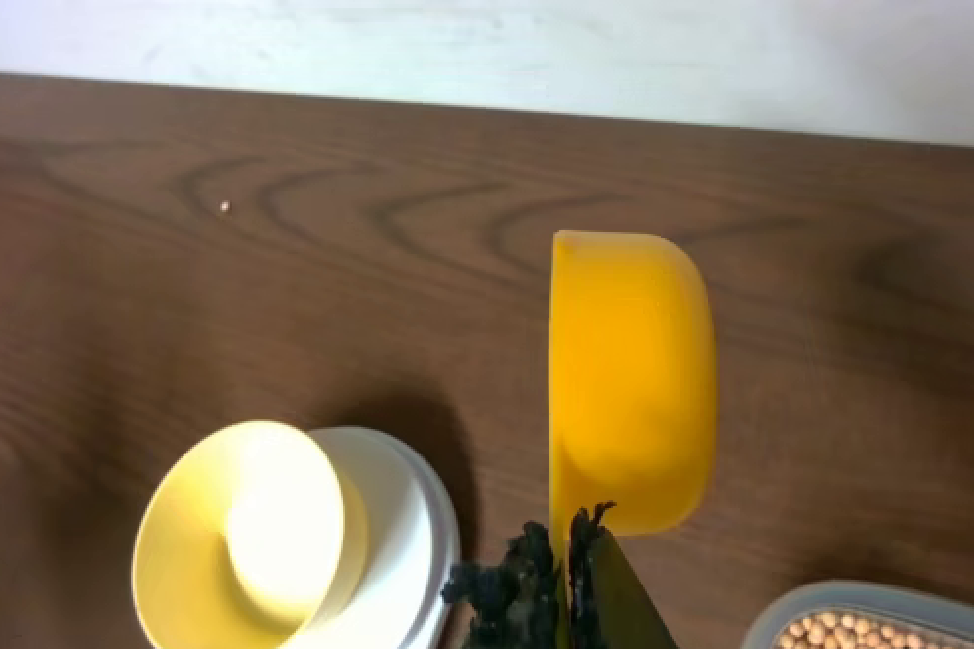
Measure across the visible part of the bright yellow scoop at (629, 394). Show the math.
Physical size ≈ 2.7 cm
Endpoints: (550, 394), (715, 394)
Size in the image = 715 - 550 = 165 px
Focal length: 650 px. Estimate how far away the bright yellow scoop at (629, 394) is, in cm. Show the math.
Distance from the camera = focal length * physical size / size in the image = 650 * 2.7 / 165 = 10.6 cm
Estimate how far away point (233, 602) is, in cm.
33.8
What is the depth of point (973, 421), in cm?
32.9
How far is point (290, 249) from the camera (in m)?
0.480
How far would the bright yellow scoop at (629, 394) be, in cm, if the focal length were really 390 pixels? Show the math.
Distance from the camera = focal length * physical size / size in the image = 390 * 2.7 / 165 = 6.4 cm
